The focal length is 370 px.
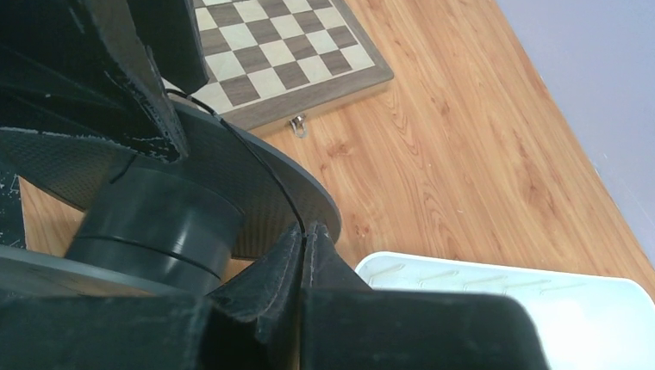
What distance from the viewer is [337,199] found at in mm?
377

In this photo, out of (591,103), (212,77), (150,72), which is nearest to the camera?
(150,72)

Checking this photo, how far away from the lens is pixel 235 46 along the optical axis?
0.373 meters

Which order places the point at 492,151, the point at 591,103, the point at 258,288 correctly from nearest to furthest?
the point at 258,288 → the point at 492,151 → the point at 591,103

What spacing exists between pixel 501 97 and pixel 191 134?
0.526 metres

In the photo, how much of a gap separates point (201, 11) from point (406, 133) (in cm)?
26.4

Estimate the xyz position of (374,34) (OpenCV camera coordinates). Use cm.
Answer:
(6.3, -20.3, 50.1)

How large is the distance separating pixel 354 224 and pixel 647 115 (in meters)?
0.445

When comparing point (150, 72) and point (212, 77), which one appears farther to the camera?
point (212, 77)

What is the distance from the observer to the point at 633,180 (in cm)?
53.3

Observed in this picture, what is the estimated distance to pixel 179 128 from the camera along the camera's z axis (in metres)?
0.132

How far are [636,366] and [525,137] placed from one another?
0.987 feet

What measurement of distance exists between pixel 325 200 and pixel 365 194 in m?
0.218

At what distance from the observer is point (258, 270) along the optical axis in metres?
0.094

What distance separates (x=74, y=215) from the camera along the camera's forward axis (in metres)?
0.281

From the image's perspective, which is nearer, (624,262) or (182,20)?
(182,20)

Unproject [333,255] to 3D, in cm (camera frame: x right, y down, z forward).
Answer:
(0.2, 2.0, 10.6)

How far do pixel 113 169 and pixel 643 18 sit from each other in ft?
2.105

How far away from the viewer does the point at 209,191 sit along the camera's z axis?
17.5 centimetres

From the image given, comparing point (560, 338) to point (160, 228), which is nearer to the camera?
point (160, 228)

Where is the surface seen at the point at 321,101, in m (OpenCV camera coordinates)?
(-0.006, -0.087, 0.388)

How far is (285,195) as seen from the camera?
17.4 cm

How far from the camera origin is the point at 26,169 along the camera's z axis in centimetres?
18.4
